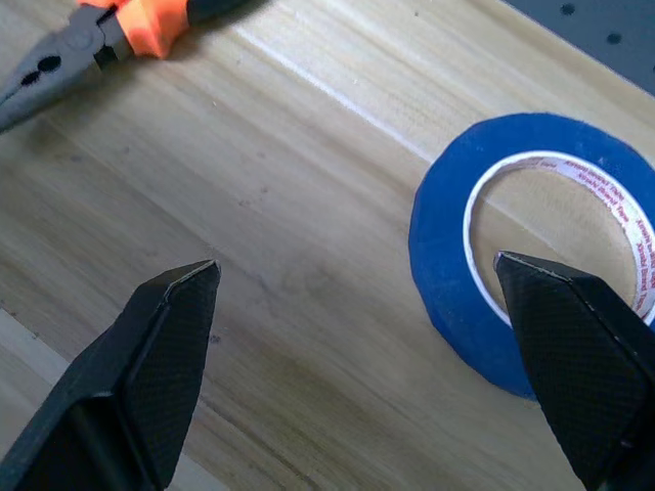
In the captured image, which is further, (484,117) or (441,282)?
(484,117)

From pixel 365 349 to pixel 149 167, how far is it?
102mm

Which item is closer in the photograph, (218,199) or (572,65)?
(218,199)

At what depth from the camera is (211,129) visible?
0.154 m

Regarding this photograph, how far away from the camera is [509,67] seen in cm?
18.0

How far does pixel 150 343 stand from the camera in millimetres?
65

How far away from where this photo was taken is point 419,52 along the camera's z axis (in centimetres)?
17.7

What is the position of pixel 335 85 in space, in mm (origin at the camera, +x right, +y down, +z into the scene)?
(6, -67, 166)

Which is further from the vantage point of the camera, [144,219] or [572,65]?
[572,65]

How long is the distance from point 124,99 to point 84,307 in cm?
8.0

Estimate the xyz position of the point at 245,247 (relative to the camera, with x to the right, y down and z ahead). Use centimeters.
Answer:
(-2.7, 0.0, 14.2)

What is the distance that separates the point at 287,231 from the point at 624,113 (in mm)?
162

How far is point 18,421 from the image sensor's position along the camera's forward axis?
0.397 feet

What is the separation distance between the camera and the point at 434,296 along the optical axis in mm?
139

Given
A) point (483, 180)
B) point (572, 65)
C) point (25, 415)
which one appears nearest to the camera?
point (25, 415)

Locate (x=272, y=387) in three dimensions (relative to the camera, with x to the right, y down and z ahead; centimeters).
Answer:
(-1.6, 4.5, 13.0)

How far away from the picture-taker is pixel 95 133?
14.8 centimetres

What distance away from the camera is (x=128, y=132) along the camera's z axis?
15.0 centimetres

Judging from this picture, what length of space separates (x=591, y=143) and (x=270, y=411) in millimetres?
160

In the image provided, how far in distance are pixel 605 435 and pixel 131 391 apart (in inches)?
2.95

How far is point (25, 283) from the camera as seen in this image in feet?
0.431

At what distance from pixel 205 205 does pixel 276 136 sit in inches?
1.53

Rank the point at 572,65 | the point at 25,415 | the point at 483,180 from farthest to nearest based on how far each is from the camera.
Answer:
the point at 572,65 > the point at 483,180 > the point at 25,415
